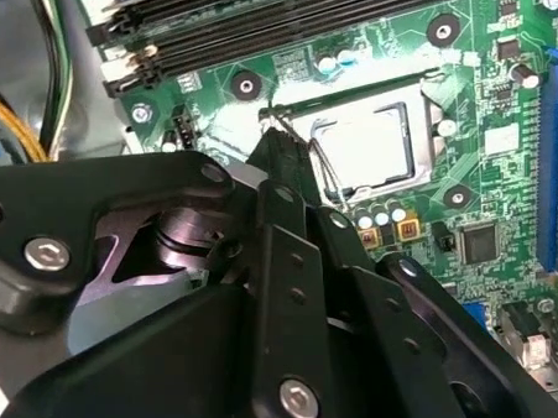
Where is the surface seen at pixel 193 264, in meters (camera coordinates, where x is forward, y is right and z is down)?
(0.111, -0.019, 0.012)

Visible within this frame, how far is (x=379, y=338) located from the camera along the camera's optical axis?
3.40 inches

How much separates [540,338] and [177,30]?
210 mm

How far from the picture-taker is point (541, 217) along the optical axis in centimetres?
22.2

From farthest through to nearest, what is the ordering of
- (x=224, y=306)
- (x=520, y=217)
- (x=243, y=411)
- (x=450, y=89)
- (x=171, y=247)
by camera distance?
1. (x=520, y=217)
2. (x=450, y=89)
3. (x=171, y=247)
4. (x=224, y=306)
5. (x=243, y=411)

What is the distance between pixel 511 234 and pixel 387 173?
0.072m

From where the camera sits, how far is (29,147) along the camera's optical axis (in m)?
0.168

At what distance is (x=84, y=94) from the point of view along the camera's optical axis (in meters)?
0.192

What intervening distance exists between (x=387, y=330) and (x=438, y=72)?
0.423 ft

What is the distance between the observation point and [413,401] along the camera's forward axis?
0.076 meters

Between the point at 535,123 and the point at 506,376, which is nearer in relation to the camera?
the point at 506,376

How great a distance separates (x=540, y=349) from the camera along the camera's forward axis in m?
0.238

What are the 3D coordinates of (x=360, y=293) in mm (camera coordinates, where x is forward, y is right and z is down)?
(97, 16, 16)

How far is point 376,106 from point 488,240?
0.089 m

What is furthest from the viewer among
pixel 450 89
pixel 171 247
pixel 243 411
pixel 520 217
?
pixel 520 217

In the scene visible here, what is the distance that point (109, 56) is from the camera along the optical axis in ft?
0.527

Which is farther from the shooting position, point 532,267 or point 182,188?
point 532,267

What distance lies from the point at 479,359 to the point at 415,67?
118 millimetres

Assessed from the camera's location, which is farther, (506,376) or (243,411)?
(506,376)

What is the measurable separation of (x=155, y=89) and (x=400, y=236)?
0.122 meters

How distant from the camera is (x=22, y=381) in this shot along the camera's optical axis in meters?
0.064

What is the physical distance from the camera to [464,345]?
0.348ft

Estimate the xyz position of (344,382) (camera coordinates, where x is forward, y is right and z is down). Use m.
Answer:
(0.082, 0.011, 0.028)
